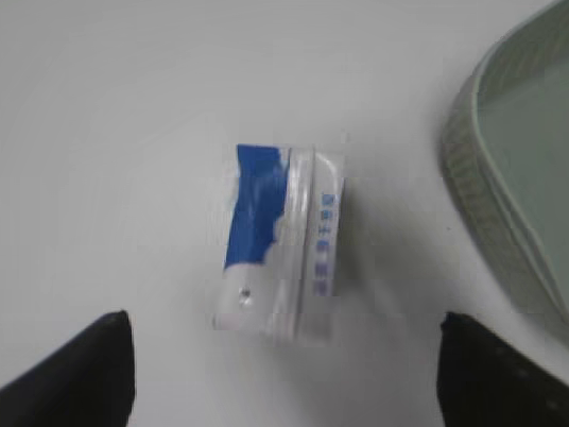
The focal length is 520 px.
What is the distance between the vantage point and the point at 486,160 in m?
0.192

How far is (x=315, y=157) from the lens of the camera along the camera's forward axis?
0.578 ft

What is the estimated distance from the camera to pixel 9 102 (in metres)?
0.296

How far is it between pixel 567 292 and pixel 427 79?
5.24 inches

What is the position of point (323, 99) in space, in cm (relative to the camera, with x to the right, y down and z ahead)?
(2.2, -6.3, 29.0)

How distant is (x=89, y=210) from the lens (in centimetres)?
29.0

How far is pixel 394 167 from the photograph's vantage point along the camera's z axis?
28.6 centimetres

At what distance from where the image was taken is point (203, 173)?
0.289 metres

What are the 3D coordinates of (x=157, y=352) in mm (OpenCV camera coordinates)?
(-69, 75, 282)

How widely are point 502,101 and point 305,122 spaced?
4.09 inches

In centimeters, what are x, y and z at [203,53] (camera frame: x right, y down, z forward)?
(-4.6, -9.1, 29.5)

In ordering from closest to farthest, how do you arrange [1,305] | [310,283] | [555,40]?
[310,283] → [555,40] → [1,305]

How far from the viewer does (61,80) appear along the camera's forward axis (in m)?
0.296

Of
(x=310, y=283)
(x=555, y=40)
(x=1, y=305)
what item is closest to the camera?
(x=310, y=283)

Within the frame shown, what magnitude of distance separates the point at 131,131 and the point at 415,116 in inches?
6.24

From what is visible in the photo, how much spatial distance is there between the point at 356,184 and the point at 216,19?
0.403 feet

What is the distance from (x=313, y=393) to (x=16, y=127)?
0.221 m

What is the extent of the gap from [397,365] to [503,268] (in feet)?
0.247

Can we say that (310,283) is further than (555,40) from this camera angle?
No

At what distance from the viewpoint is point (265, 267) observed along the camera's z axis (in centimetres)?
17.0

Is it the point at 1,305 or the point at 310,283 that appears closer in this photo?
the point at 310,283

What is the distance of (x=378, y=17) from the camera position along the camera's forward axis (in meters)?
0.293

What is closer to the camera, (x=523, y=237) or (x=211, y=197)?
(x=523, y=237)
